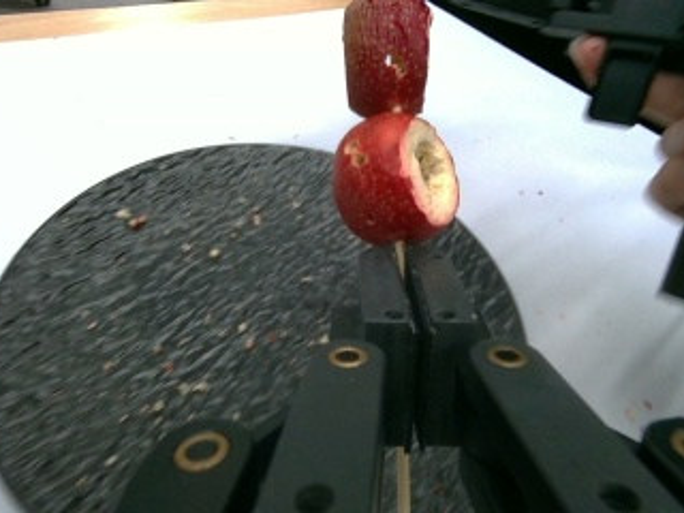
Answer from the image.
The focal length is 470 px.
**What depth does the camera see the surface at <278, 263> at, in inches? Answer in a sentence.**
The camera is separated from the surface at <278, 263> by 8.7 inches.

**Report the depth value at the surface at <375, 142>. Measure in inches. Answer in a sentence.**
The surface at <375, 142> has a depth from the camera of 3.3 inches.

**Is the surface at <140, 300> in front of the surface at <281, 240>, as seen from the camera?**
Yes

**I wonder if the surface at <90, 471> is further away from the camera than the surface at <313, 92>.**
No

**In this picture, how far from the camera is the surface at <253, 214>, in inches? Answer in a sentence.**
In camera coordinates, the surface at <253, 214> has a depth of 9.3 inches.

